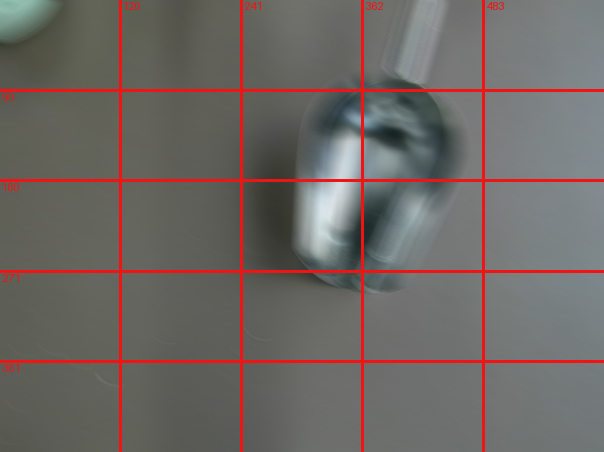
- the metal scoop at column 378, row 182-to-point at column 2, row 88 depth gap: 5.9 cm.
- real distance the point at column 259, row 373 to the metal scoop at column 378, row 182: 16.0 cm.
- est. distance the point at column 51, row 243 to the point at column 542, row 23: 41.7 cm.
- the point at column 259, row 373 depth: 34.5 cm.
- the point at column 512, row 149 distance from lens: 35.7 cm.
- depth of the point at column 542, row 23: 37.0 cm.
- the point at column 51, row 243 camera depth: 37.2 cm.
